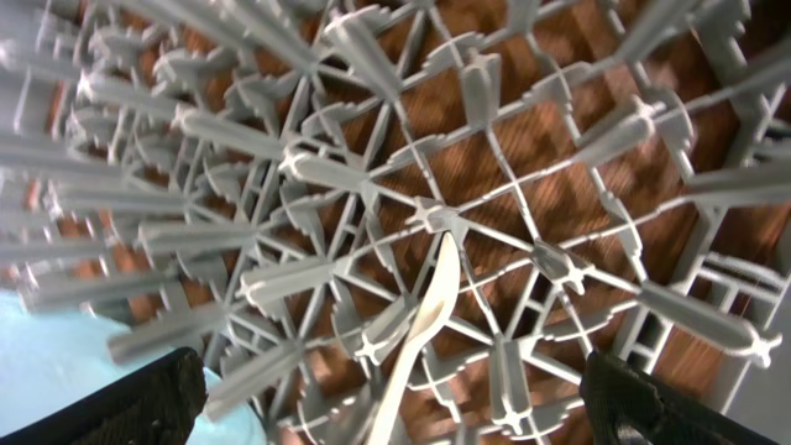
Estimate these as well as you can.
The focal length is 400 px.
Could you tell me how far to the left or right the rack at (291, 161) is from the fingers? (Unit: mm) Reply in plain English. The lateral shift required before the jaws line up with the rack at (291, 161) is 37 millimetres to the left.
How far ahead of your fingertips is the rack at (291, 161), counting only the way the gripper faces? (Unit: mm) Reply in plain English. The forward offset of the rack at (291, 161) from the gripper's fingertips along the tool axis is 71 millimetres.
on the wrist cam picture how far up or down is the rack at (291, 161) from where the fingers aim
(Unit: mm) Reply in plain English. In the end effector frame, the vertical misalignment between the approach axis and the rack at (291, 161) is 30 millimetres up.
